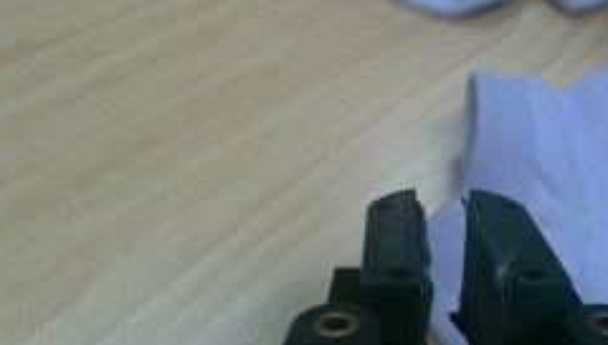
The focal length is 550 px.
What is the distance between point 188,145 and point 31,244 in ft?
0.160

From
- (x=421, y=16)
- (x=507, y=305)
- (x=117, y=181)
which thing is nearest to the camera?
(x=507, y=305)

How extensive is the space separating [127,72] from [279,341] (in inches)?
4.11

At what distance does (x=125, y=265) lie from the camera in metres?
0.151

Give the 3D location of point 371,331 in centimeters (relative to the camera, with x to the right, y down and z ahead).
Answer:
(0.8, 1.9, 6.6)

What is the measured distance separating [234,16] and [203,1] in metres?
0.014

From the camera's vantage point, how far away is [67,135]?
0.582 feet

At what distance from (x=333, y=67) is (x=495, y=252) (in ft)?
0.387

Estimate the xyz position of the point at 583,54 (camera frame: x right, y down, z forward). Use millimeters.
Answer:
(94, -40, 176)

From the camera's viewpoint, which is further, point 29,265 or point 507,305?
point 29,265

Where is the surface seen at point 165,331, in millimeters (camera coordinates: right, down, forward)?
(-33, 39, 139)

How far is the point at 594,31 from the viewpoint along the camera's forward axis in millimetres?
181

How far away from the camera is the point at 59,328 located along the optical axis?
0.143 meters

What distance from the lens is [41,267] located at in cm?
15.3

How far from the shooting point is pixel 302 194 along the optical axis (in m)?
0.157

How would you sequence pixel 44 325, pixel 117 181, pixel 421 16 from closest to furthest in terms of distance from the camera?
pixel 44 325, pixel 117 181, pixel 421 16

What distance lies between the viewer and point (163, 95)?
0.183 m

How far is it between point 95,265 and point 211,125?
0.052 meters

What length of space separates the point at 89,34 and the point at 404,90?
0.353 feet

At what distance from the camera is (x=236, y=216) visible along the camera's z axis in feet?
0.509

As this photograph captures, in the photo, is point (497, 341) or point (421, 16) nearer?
point (497, 341)

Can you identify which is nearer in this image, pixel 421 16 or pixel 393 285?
pixel 393 285

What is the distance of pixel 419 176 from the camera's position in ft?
0.512
